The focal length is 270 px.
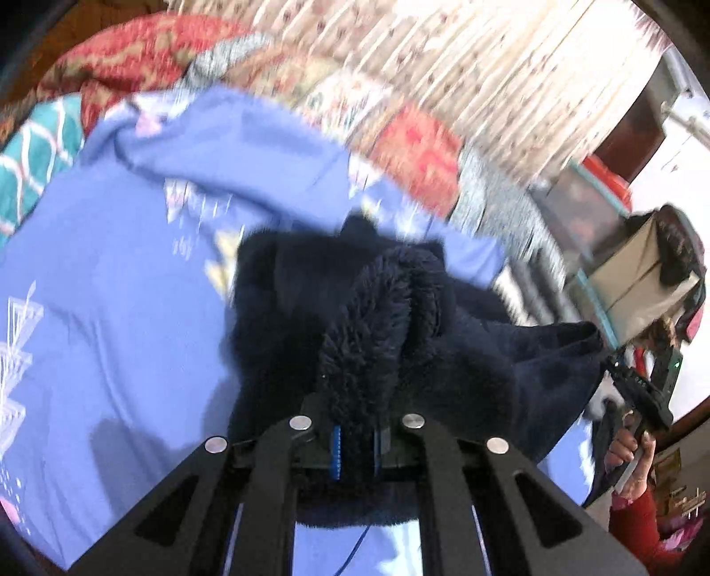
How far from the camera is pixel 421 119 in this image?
24.32 inches

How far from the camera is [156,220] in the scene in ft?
0.992

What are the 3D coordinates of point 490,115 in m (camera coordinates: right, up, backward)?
(0.651, 0.907, -0.980)

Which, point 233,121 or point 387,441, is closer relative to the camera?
point 387,441

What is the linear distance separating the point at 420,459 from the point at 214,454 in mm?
58

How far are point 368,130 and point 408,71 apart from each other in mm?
742

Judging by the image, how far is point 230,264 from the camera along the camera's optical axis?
1.056 ft

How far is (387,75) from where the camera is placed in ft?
2.835

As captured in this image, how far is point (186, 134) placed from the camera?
0.350 metres

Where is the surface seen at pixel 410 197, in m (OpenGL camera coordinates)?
(0.115, 0.222, -0.543)

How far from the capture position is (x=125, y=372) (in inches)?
7.48

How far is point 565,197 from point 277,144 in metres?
1.468

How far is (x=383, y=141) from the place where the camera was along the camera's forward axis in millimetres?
511

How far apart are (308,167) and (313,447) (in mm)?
478

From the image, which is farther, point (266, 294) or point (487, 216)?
point (487, 216)

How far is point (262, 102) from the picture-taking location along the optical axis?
40.5 centimetres

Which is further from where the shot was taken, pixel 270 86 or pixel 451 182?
pixel 451 182
